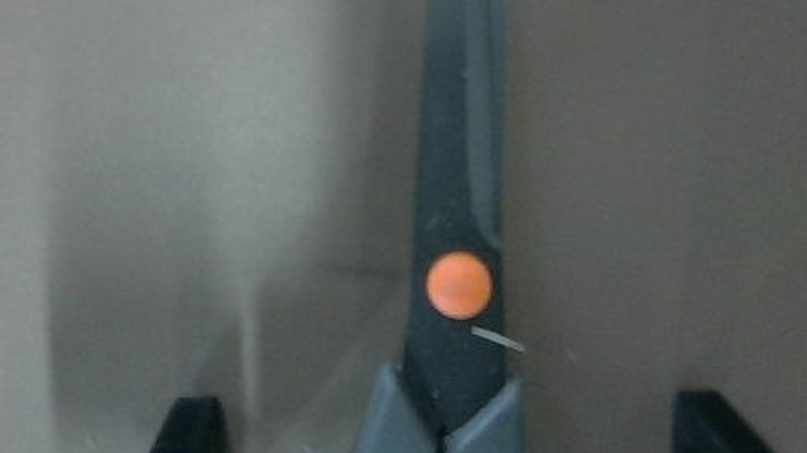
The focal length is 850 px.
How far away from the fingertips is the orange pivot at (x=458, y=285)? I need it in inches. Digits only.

1.6

